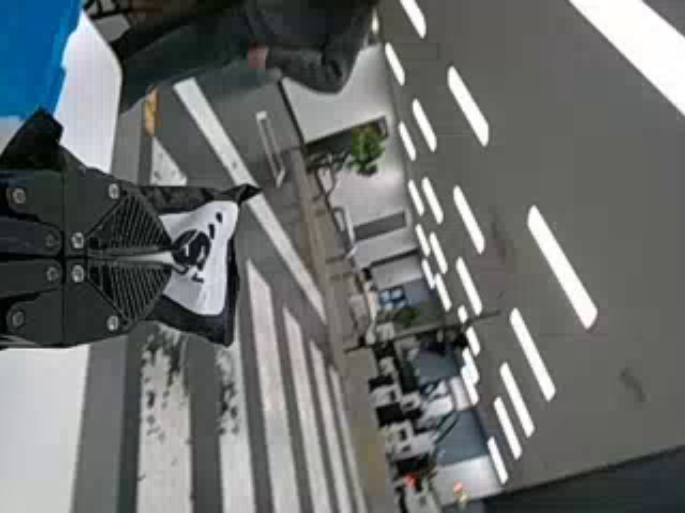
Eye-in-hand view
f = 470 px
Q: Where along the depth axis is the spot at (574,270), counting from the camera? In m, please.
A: 4.03 m
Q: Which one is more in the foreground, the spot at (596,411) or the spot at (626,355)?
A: the spot at (626,355)
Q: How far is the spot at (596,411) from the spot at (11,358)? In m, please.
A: 4.87 m
